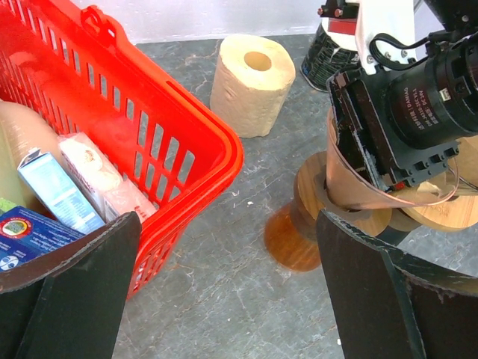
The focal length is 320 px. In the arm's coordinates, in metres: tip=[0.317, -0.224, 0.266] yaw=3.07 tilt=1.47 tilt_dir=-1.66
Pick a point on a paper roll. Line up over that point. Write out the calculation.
Paper roll: pixel (253, 83)
Going straight down, the gripper lands at: (186, 322)
Gap right in the image ~ 0.058 m
Gap up in the image ~ 0.274 m
Image right, in the arm's axes = (cos(yaw), sin(yaw)) = (cos(3.07), sin(3.07)) = (-0.997, 0.072)
Image up, in the arm's axes = (-sin(yaw), cos(yaw)) = (-0.072, -0.997)
Move = gap right * image right + gap up * image up = 0.058 * (-0.997, 0.072) + 0.274 * (-0.072, -0.997) = (-0.078, -0.269) m
New position = tip + move = (0.317, -0.224) + (-0.078, -0.269) = (0.239, -0.493) m
Distance to move = sqrt((-0.078)**2 + (-0.269)**2) = 0.280 m
Lined up before the move (within 0.02 m)? 0.280 >= 0.02, so no
